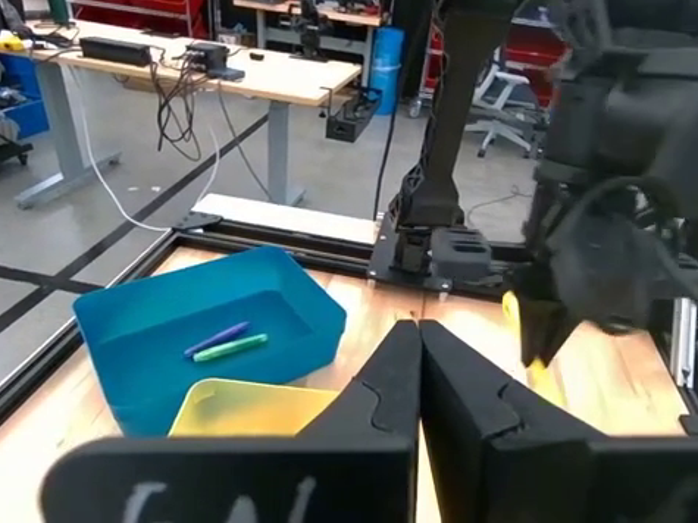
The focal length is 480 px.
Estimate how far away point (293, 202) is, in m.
2.77
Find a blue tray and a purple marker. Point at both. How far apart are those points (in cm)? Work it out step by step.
Blue tray: pixel (146, 318), depth: about 58.4 cm
Purple marker: pixel (237, 329), depth: about 59.0 cm
Offset in the image plane: about 11.2 cm
Depth offset = 59.0 - 58.4 = 0.6 cm
Distance = sqrt(offset in the image plane^2 + depth offset^2) = sqrt(11.2^2 + 0.6^2) = 11.2 cm
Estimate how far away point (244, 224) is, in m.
0.80
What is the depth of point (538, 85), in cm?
393.6
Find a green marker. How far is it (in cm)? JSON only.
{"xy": [215, 353], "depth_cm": 55.3}
